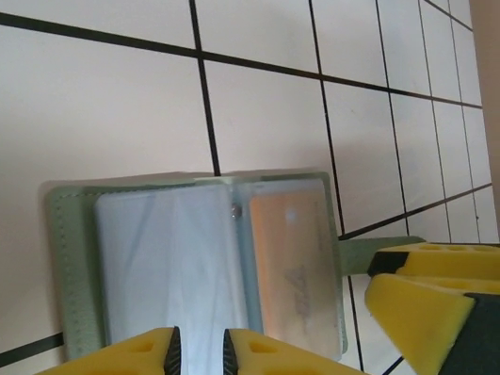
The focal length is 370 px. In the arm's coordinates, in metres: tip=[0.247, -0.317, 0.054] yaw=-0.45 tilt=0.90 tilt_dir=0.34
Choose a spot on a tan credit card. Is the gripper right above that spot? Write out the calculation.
Tan credit card: pixel (289, 221)
Going straight down, the gripper lands at: (116, 322)
Gap right in the picture: about 0.090 m
Gap up in the picture: about 0.040 m
Picture right, in the arm's axes = (cos(yaw), sin(yaw)) = (cos(-0.45), sin(-0.45)) = (0.900, -0.435)
Picture up, in the arm's axes = (-sin(yaw), cos(yaw)) = (0.435, 0.900)
Move = gap right * picture right + gap up * picture up = 0.090 * (0.900, -0.435) + 0.040 * (0.435, 0.900) = (0.098, -0.003) m
New position = tip + move = (0.247, -0.317) + (0.098, -0.003) = (0.345, -0.320) m
Distance to move = sqrt(0.098^2 + (-0.003)^2) = 0.098 m
Lined up (within 0.02 m)? 0.098 >= 0.02, so no
